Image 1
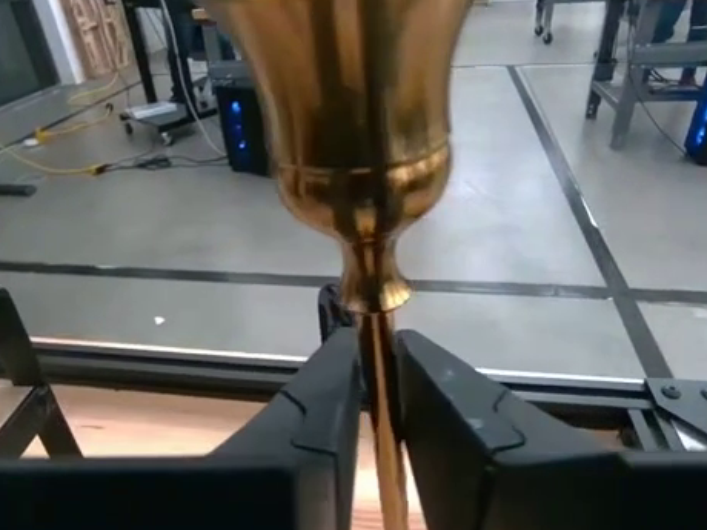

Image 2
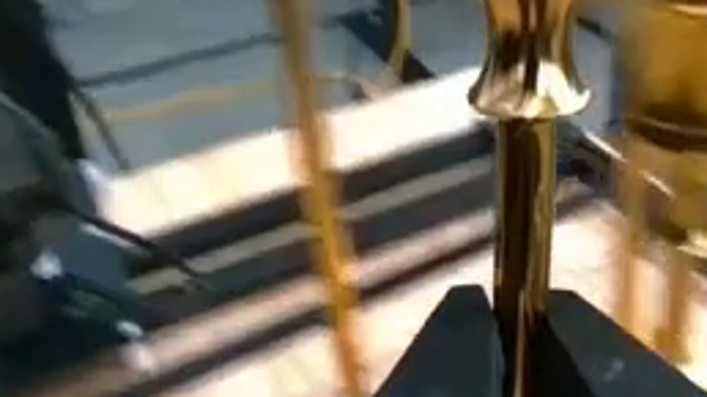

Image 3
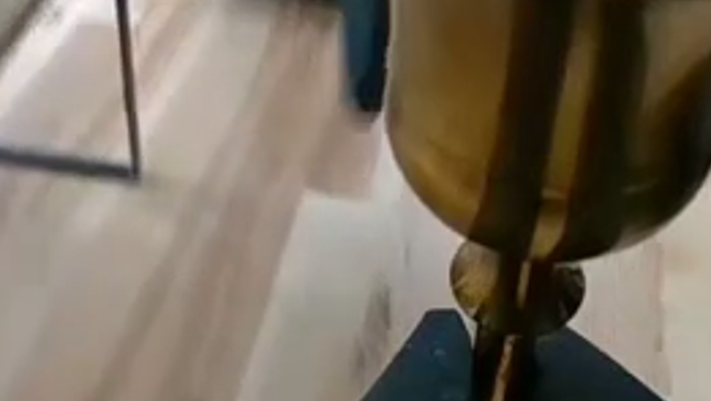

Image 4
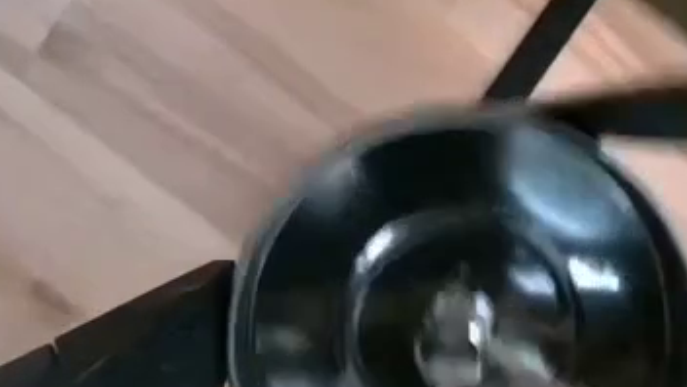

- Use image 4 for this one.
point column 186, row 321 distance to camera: 0.3 ft
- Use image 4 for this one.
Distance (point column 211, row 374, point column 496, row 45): 0.4 ft
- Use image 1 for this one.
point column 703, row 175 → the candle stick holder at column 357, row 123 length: 9.6 ft
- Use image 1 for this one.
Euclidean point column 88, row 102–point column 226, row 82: 8.3 ft
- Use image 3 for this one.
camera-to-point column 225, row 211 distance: 1.5 ft
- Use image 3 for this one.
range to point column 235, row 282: 1.4 ft
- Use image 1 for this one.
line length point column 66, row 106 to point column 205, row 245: 10.4 ft
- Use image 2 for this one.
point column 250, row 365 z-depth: 1.6 ft
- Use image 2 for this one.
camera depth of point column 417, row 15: 9.9 ft
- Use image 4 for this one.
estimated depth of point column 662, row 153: 0.6 ft
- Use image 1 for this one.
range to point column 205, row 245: 7.3 ft
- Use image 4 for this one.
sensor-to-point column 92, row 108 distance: 0.6 ft
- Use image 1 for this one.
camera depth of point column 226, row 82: 8.7 ft
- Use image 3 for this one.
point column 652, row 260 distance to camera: 1.5 ft
